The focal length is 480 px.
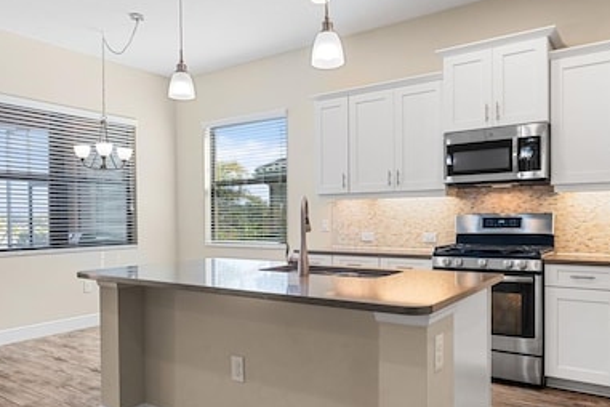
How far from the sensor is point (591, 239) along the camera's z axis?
12.3 feet

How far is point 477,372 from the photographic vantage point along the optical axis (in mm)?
2240

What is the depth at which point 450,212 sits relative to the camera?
4.39 m

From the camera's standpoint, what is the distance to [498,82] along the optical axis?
3.79 meters

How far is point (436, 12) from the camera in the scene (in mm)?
4484

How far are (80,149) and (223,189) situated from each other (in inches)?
77.3

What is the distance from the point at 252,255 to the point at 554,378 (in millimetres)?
3479

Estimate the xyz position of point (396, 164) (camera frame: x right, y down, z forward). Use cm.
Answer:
(82, -35, 439)

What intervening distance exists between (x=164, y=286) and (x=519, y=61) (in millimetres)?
3078

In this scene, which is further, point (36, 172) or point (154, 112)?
point (154, 112)

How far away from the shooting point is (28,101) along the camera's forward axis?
4.99 meters

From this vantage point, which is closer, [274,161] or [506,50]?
[506,50]

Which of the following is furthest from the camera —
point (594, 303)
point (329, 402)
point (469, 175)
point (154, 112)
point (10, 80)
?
point (154, 112)

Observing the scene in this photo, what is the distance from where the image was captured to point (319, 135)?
4871mm

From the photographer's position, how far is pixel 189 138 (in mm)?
6440

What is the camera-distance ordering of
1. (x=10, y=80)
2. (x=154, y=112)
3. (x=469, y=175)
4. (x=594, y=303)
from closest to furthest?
(x=594, y=303), (x=469, y=175), (x=10, y=80), (x=154, y=112)

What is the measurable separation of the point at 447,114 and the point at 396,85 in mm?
596

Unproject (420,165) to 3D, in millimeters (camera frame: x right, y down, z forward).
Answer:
(1012, -326, 4260)

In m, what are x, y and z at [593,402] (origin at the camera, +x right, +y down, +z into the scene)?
(1.90, 1.32, 3.18)

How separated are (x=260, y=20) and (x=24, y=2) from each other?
2.02 m

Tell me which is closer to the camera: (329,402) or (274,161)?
(329,402)

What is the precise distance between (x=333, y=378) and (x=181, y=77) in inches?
70.8

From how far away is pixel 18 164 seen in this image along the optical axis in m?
4.95
